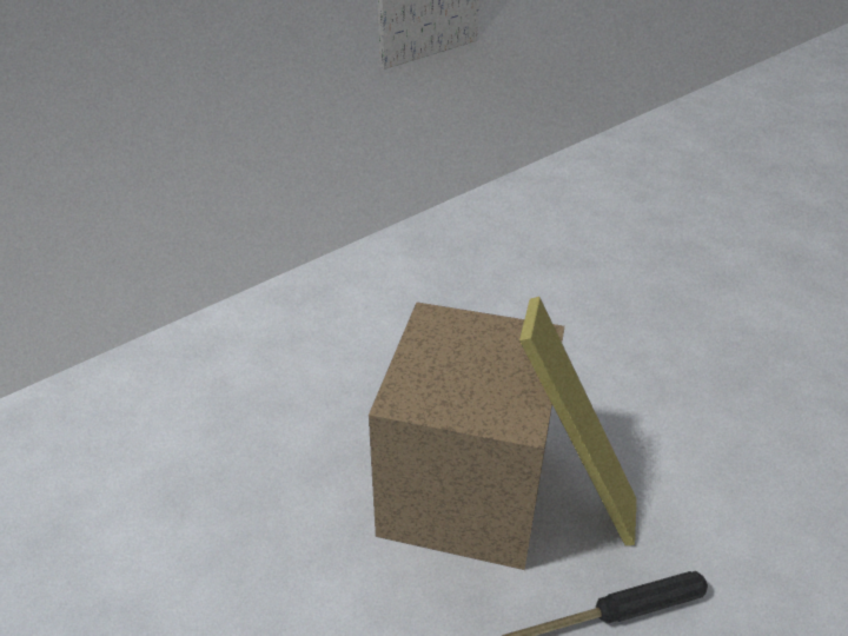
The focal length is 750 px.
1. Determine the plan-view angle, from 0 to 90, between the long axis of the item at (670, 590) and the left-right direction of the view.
about 16°
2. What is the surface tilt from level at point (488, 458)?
about 90°
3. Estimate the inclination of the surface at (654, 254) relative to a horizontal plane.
about 0°
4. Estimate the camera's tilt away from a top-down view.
about 51°
